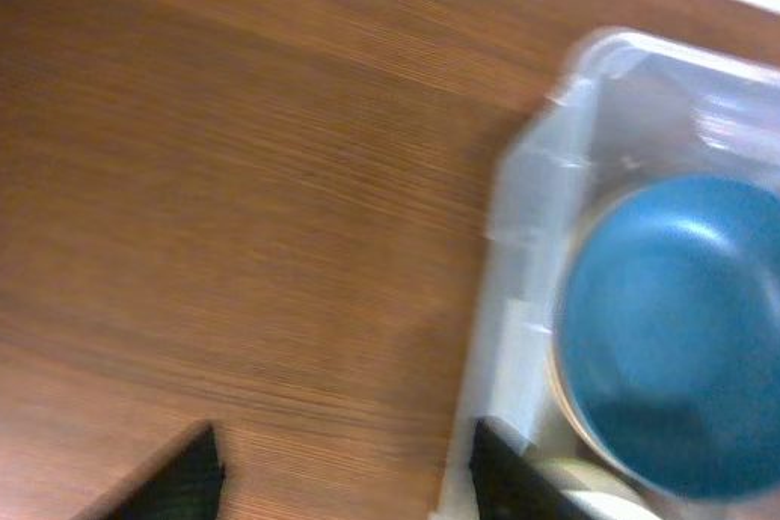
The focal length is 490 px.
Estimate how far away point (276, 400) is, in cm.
35.0
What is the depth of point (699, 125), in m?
0.283
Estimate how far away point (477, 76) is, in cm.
37.9
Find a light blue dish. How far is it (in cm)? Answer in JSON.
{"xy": [693, 324], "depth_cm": 35.6}
